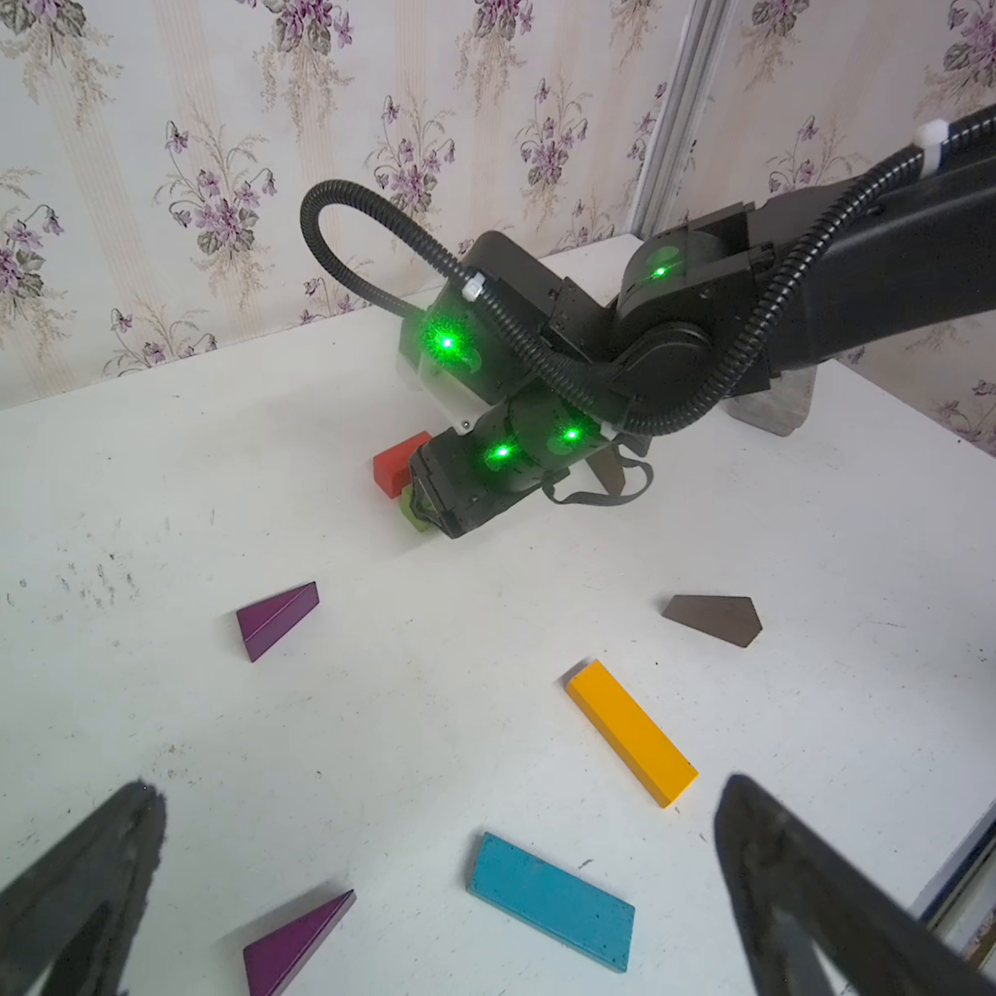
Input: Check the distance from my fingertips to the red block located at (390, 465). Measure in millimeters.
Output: It's 408 millimeters.
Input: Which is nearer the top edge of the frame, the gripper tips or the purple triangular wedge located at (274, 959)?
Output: The gripper tips are nearer the top of the frame than the purple triangular wedge located at (274, 959).
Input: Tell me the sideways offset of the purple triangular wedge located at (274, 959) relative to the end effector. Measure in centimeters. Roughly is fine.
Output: Roughly 8 centimeters to the left for the purple triangular wedge located at (274, 959).
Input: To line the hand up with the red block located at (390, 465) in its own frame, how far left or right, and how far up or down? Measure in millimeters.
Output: Aligning the claw with the red block located at (390, 465) in gripper coordinates takes 43 millimeters to the left and 117 millimeters down.
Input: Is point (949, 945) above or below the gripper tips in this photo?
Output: In the photo, point (949, 945) is below the gripper tips.
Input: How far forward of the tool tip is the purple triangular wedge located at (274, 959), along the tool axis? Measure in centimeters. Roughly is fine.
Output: Around 9 centimeters to go.
